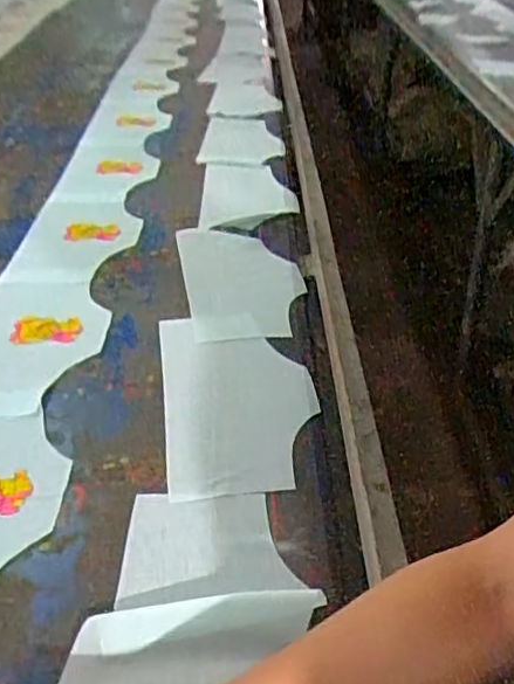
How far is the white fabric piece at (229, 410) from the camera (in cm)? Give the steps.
Edge pixels: (188, 318), (188, 500)
Actual size ≈ 21.8 cm
Size in the image = 500 - 318 = 182 px
Focal length ≈ 690 px
Distance = focal length × actual size / size in the image = 690 × 21.8 / 182 = 82.6 cm
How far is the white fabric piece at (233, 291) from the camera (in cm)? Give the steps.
Edge pixels: (184, 285), (305, 285)
Actual size ≈ 18.3 cm
Size in the image = 305 - 184 = 121 px
Distance = focal length × actual size / size in the image = 690 × 18.3 / 121 = 104.4 cm
